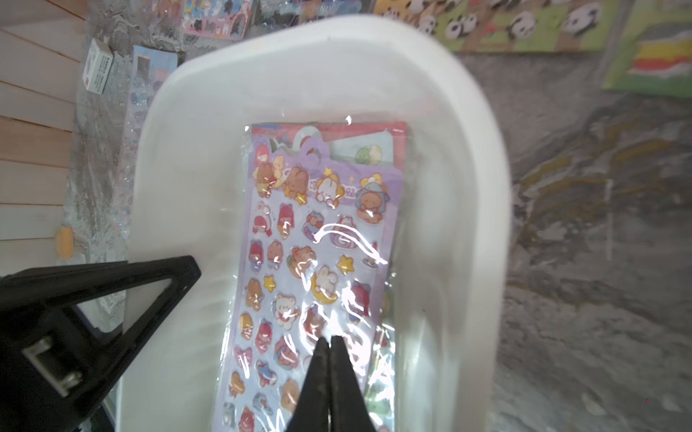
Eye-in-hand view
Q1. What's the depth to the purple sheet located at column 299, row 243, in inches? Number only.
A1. 5.3

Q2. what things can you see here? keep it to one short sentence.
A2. a white bin, several sticker sheets, a marbled surface and black gripper parts.

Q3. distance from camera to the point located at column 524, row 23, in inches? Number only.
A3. 3.9

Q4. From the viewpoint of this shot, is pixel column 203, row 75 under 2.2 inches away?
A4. No.

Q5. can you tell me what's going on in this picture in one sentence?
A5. a black gripper is over a white bin holding a few cartoon sticker sheets, with more sheets lying around it on a marbled surface.

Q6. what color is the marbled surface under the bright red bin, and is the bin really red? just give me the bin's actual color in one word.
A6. white

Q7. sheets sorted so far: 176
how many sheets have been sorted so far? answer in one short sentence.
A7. 176 sheets have been sorted so far.

